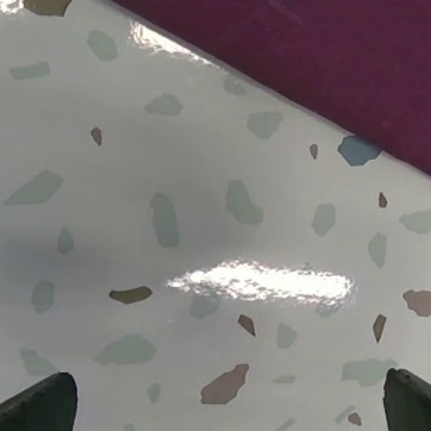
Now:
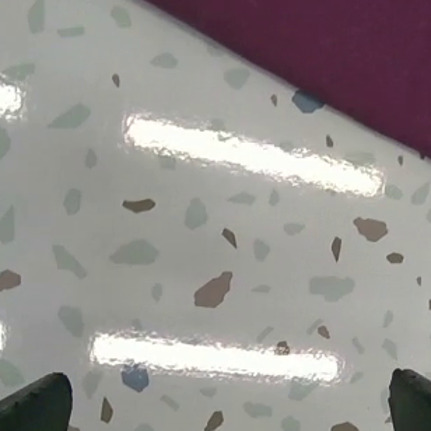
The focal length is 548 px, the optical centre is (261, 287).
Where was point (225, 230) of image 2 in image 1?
[242, 316]
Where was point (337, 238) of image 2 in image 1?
[381, 316]
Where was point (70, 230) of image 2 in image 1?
[42, 330]
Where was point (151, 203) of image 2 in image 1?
[147, 291]
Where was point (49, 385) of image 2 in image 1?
on the gripper
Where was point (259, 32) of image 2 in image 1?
[299, 60]
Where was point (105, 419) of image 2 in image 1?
out of view
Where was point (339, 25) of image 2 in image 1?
[410, 47]
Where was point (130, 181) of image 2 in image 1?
[119, 266]
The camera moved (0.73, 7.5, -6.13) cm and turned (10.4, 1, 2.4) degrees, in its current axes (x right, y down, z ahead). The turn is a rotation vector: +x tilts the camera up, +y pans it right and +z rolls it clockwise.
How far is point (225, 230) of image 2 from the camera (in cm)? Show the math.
In image 1: (242, 316)
Lens distortion: small
With the camera's turn undone = (242, 316) rotated by (-10.4, -1, -2.4) degrees = (235, 419)
Disparity in y = 419 − 230 = 189 px
Pixels from centre = 419 − 287 = 132 px
Depth = (focal length × move down − pixels from centre × move ahead) ÷ disparity = (548 × 7.5 − 132 × (-6.13)) ÷ 189 = (4110 − (-809.16)) ÷ 189 = 4919.16 ÷ 189 = 26.0 cm
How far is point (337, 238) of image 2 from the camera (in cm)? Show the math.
In image 1: (381, 316)
Lens distortion: small
With the camera's turn undone = (381, 316) rotated by (-10.4, -1, -2.4) degrees = (377, 412)
Disparity in y = 412 − 238 = 174 px
Pixels from centre = 412 − 287 = 125 px
Depth = (focal length × move down − pixels from centre × move ahead) ÷ disparity = (548 × 7.5 − 125 × (-6.13)) ÷ 174 = (4110 − (-766.25)) ÷ 174 = 4876.25 ÷ 174 = 28.0 cm
